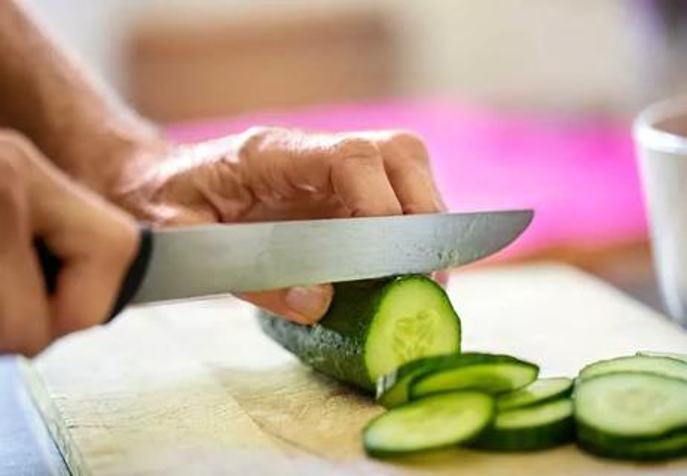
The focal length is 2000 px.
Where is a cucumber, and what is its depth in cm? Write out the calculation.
Position in the image: (372, 329)
Edges: (274, 339), (457, 314)
Span in the image = sqrt((457 - 274)^2 + (339 - 314)^2) = 185 px
Physical span ≈ 8.1 cm
Distance = focal length * physical span / span in the image = 2000 * 8.1 / 185 = 87.6 cm
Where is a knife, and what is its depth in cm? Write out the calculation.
Position in the image: (301, 255)
Edges: (46, 277), (528, 223)
Span in the image = sqrt((528 - 46)^2 + (277 - 223)^2) = 485 px
Physical span ≈ 20.7 cm
Distance = focal length * physical span / span in the image = 2000 * 20.7 / 485 = 85.4 cm
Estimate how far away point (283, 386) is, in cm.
92.6
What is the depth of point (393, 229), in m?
0.880
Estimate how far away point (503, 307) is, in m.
1.045
